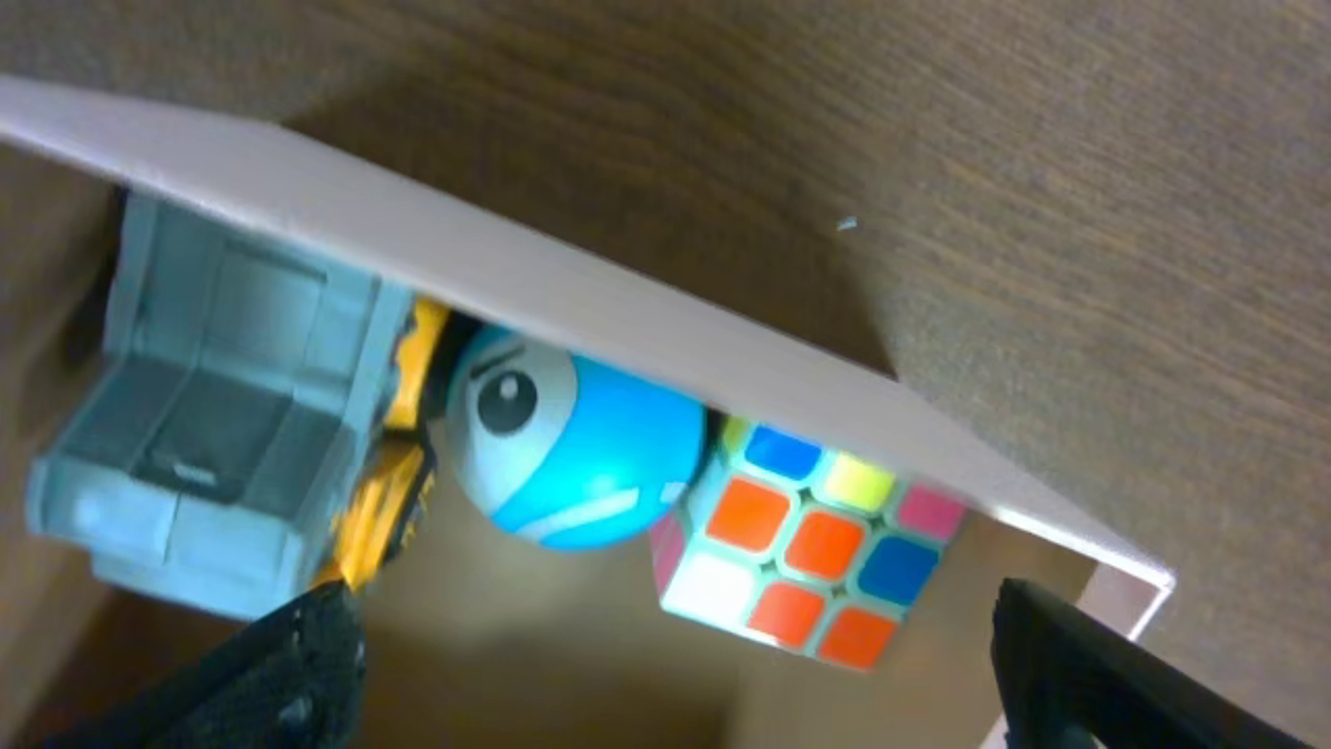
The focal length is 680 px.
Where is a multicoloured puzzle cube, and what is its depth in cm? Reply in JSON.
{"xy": [801, 539], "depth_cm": 15.0}
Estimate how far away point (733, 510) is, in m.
0.146
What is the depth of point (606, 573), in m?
0.212
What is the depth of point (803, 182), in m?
0.184
